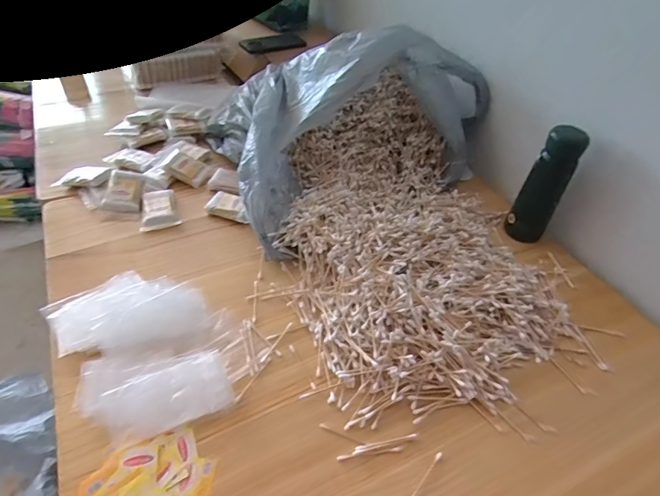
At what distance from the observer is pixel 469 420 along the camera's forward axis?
488 mm

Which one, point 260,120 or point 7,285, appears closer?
point 260,120

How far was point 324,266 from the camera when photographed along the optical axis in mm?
624

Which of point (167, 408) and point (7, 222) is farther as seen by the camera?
point (7, 222)

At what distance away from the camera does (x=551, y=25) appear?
0.612m

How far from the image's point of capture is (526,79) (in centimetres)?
69.6

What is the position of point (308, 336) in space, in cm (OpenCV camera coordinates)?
(-2.8, 11.5, 56.1)

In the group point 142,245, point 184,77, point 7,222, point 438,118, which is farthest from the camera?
point 7,222

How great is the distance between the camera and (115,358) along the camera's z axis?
0.508m

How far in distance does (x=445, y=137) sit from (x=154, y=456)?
2.105 ft

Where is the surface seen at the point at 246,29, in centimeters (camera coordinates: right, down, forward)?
(-20.8, -54.0, 106.9)

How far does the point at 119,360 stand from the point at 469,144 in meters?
0.658

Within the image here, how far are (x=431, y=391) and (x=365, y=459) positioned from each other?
11.0 cm

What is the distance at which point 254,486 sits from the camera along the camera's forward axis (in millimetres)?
442

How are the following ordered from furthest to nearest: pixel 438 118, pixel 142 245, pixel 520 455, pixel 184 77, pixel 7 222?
pixel 7 222, pixel 184 77, pixel 438 118, pixel 142 245, pixel 520 455

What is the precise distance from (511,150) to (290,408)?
22.01 inches

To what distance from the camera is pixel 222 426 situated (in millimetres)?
475

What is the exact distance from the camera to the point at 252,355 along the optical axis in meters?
0.537

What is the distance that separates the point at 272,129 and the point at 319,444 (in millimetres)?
477

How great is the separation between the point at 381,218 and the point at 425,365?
0.228 metres

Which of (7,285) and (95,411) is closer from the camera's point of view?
(95,411)

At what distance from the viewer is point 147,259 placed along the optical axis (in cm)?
65.1

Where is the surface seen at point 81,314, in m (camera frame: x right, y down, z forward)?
(-0.313, 0.083, 0.545)
